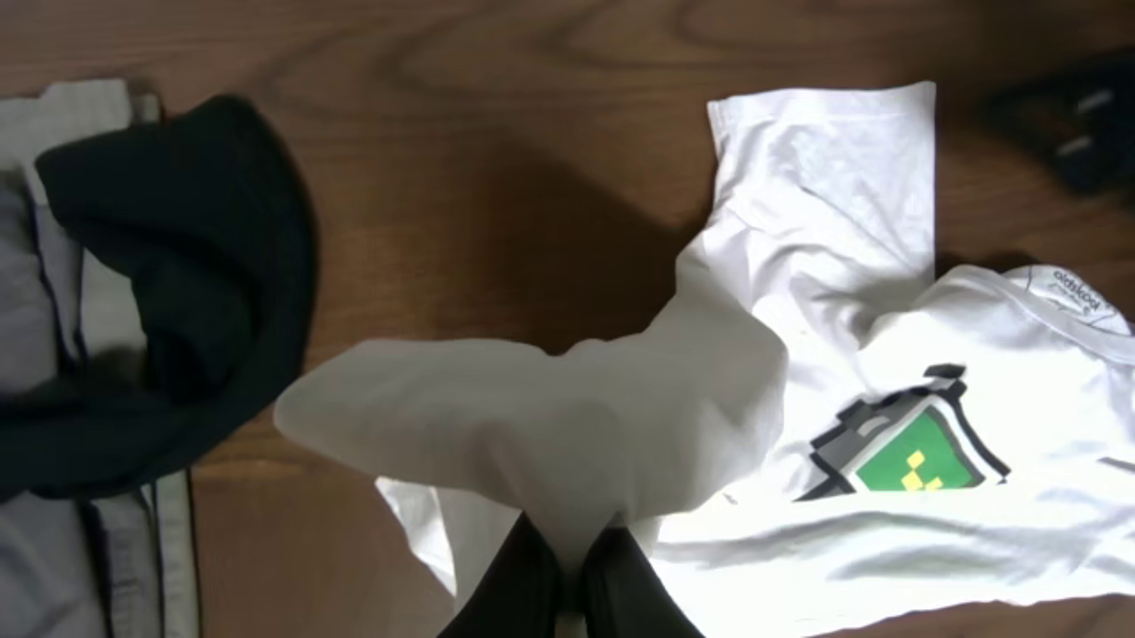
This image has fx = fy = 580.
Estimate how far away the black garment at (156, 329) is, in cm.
34.3
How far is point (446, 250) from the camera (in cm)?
37.0
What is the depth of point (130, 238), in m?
0.329
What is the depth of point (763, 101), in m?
0.399
